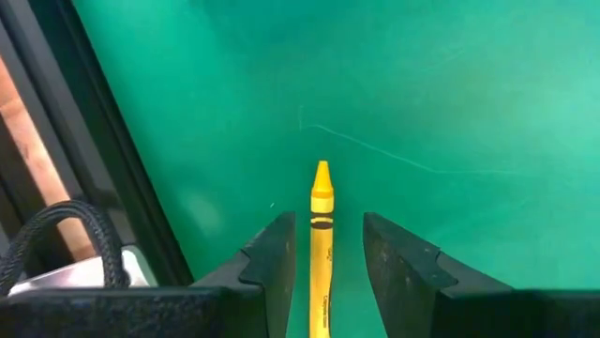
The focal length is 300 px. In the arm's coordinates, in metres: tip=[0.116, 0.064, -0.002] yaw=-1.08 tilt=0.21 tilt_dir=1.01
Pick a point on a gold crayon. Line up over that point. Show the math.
Gold crayon: pixel (321, 236)
Spot straight below the gripper: (330, 222)
Error right in the picture ~ -0.004 m
Error up in the picture ~ -0.005 m
Picture right, in the arm's axes = (cos(yaw), sin(yaw)) = (cos(-1.08), sin(-1.08)) = (0.471, -0.882)
Picture up, in the arm's axes = (-sin(yaw), cos(yaw)) = (0.882, 0.471)
Move = error right * picture right + error up * picture up = -0.004 * (0.471, -0.882) + (-0.005) * (0.882, 0.471) = (-0.006, 0.001) m
New position = tip + move = (0.116, 0.064) + (-0.006, 0.001) = (0.110, 0.065) m
Distance to move = sqrt((-0.006)**2 + 0.001**2) = 0.006 m
Already lined up (within 0.02 m)? 0.006 < 0.02, so yes
